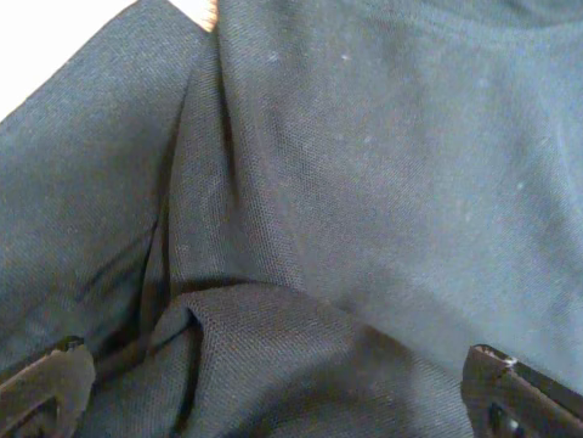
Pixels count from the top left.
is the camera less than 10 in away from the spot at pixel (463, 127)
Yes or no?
yes

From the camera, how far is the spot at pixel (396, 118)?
6.5 in

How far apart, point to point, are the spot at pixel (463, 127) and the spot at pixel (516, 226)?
2.0 in

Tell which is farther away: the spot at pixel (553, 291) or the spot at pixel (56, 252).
the spot at pixel (553, 291)

